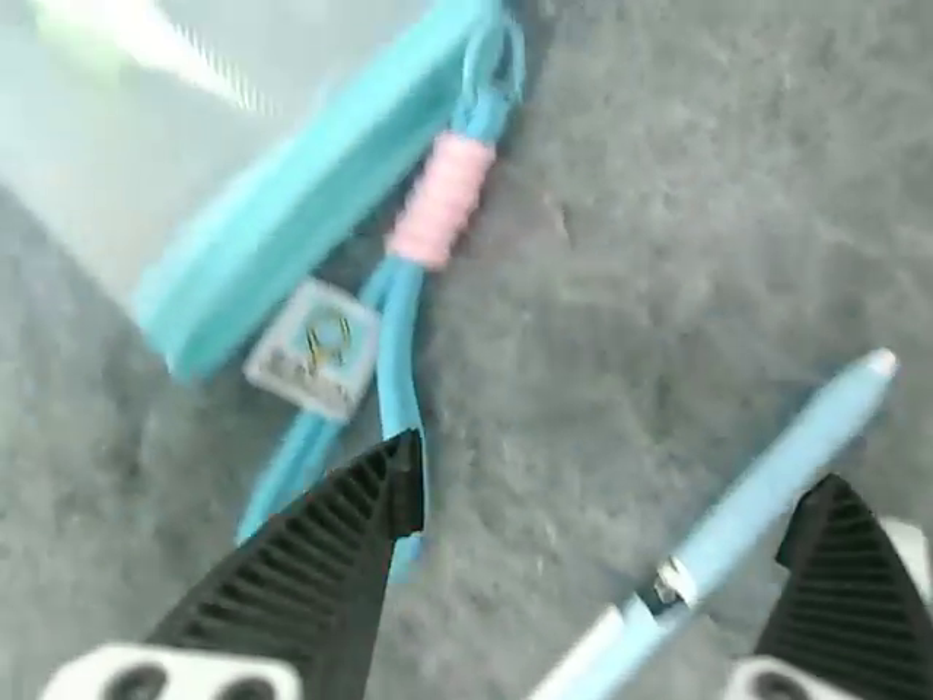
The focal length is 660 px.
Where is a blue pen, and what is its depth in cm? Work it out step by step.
Location: (758, 496)
Edge pixels: (701, 517), (743, 557)
Apparent span = √((743 - 701)² + (557 - 517)²) = 58 px
Actual span ≈ 1.5 cm
Depth = focal length × actual span / apparent span = 660 × 1.5 / 58 = 17.1 cm
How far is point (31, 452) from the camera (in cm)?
19.0
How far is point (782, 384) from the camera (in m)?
0.162
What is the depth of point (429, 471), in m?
0.174
